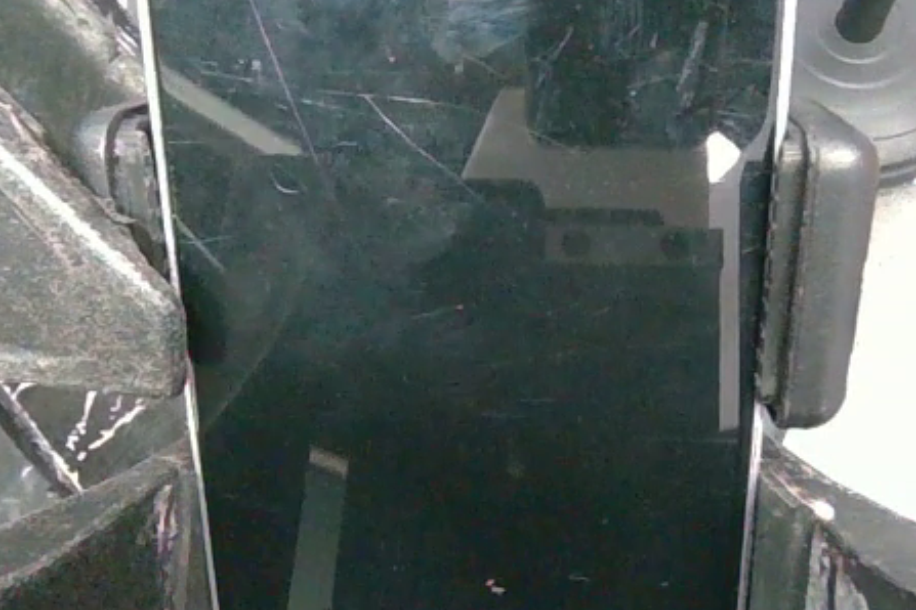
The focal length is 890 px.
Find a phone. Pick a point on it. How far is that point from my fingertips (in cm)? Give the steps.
Where the fingertips would meet: pixel (483, 431), depth ≈ 14.9 cm
Phone: pixel (472, 220), depth ≈ 9.7 cm
Ahead = object depth - fingertip depth = 9.7 - 14.9 = -5.2 cm
Right of the fingertips ≈ 0.2 cm
Down from the fingertips ≈ -2.9 cm
Distance = sqrt(ahead^2 + right^2 + down^2) = sqrt((-5.2)^2 + 0.2^2 + (-2.9)^2) = 6.0 cm
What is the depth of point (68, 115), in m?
0.117
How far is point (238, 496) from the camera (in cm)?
10.9
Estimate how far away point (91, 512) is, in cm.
9.7
